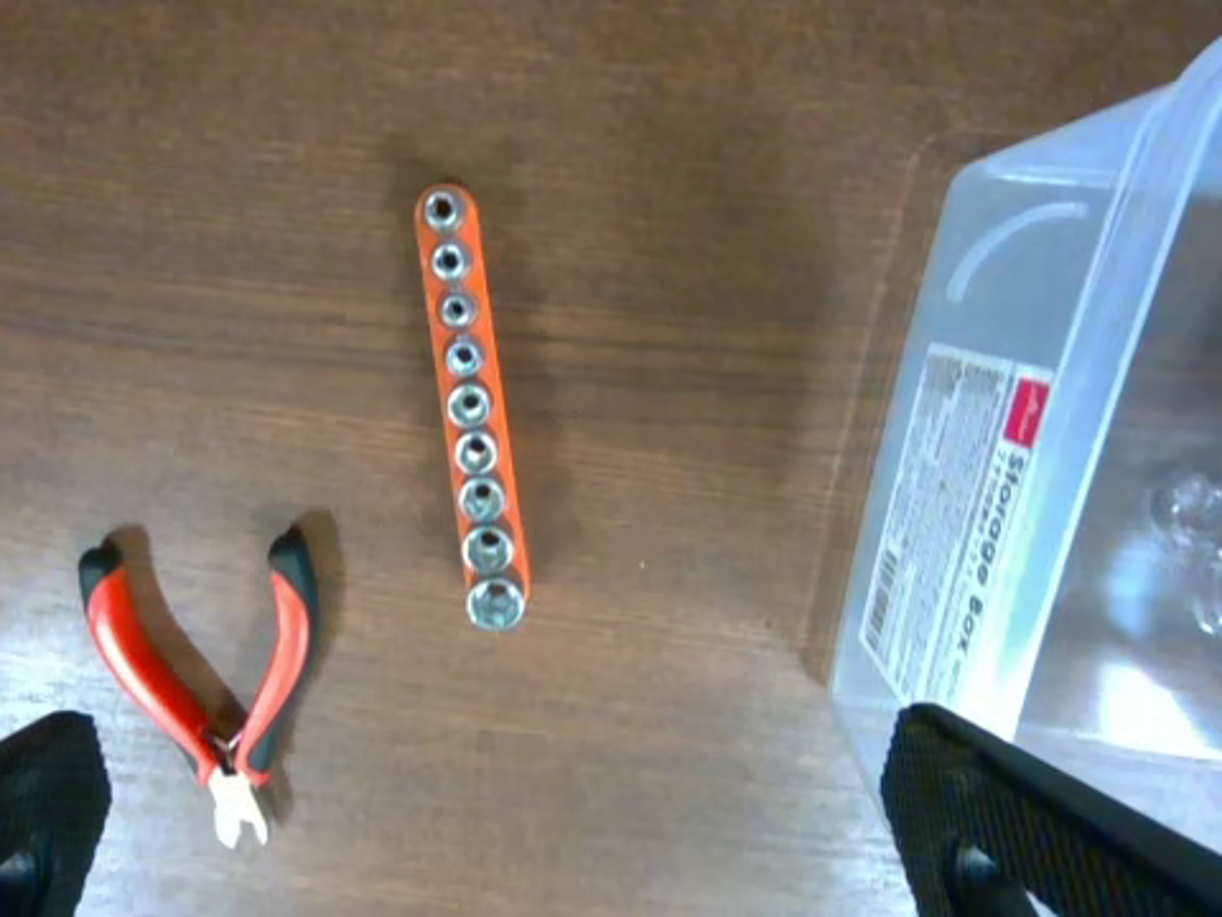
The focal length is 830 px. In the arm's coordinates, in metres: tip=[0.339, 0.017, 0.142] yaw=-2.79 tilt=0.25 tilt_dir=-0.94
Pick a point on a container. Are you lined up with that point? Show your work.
Container: at (1090, 327)
Going straight down, the gripper lands at: (535, 468)
Offset right in the picture ≈ 0.096 m
Offset up in the picture ≈ 0.048 m
Picture right, in the arm's axes = (cos(yaw), sin(yaw)) = (cos(-2.79), sin(-2.79)) = (-0.939, -0.344)
Picture up, in the arm's axes = (-sin(yaw), cos(yaw)) = (0.344, -0.939)
Move = offset right · picture right + offset up · picture up = 0.096 · (-0.939, -0.344) + 0.048 · (0.344, -0.939) = (-0.074, -0.078) m
New position = tip + move = (0.339, 0.017) + (-0.074, -0.078) = (0.265, -0.061) m
Distance to move = √((-0.074)² + (-0.078)²) = 0.108 m
Lined up (within 0.02 m)? 0.108 ≥ 0.02, so no
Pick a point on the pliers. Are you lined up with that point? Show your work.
Pliers: at (230, 762)
Going straight down, the gripper lands at: (535, 468)
Offset right in the picture ≈ -0.095 m
Offset up in the picture ≈ -0.095 m
Picture right, in the arm's axes = (cos(yaw), sin(yaw)) = (cos(-2.79), sin(-2.79)) = (-0.939, -0.344)
Picture up, in the arm's axes = (-sin(yaw), cos(yaw)) = (0.344, -0.939)
Move = offset right · picture right + offset up · picture up = -0.095 · (-0.939, -0.344) + (-0.095) · (0.344, -0.939) = (0.057, 0.122) m
New position = tip + move = (0.339, 0.017) + (0.057, 0.122) = (0.396, 0.139) m
Distance to move = √(0.057² + 0.122²) = 0.135 m
Lined up (within 0.02 m)? 0.135 ≥ 0.02, so no
